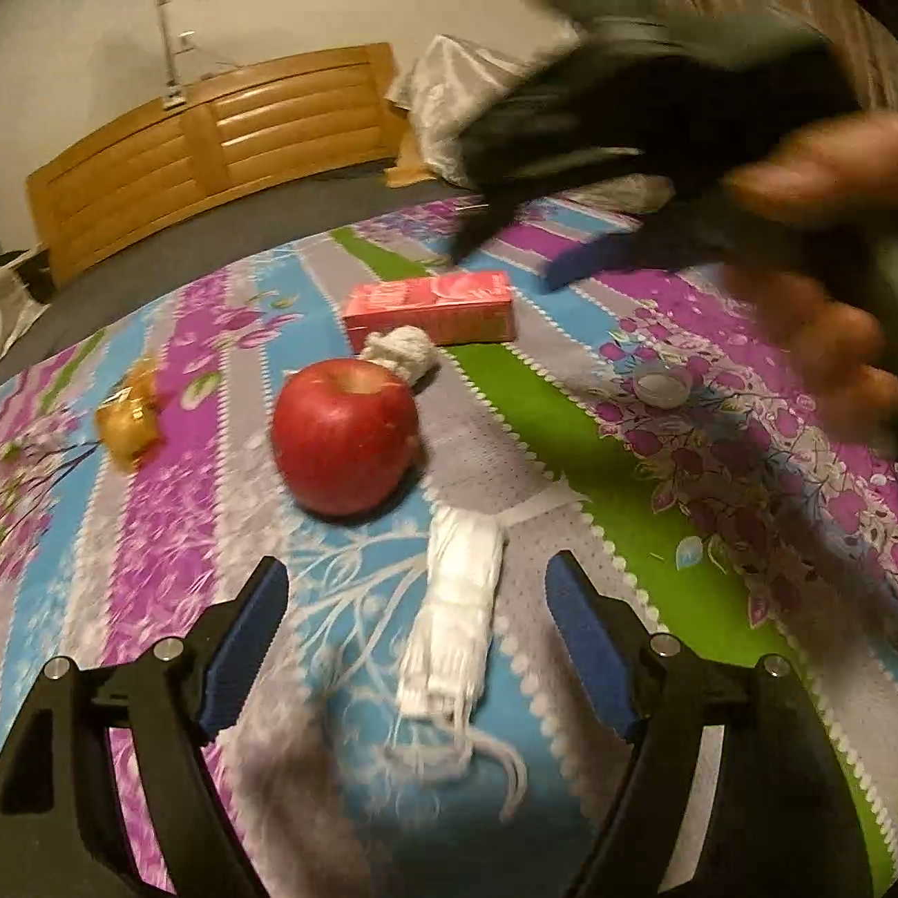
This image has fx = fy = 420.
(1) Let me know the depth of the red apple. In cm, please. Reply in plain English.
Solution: Its depth is about 19.5cm.
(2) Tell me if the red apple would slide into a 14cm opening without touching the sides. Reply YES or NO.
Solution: YES
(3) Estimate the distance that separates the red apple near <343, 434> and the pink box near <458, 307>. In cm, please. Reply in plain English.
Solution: Estimated: 16.3cm.
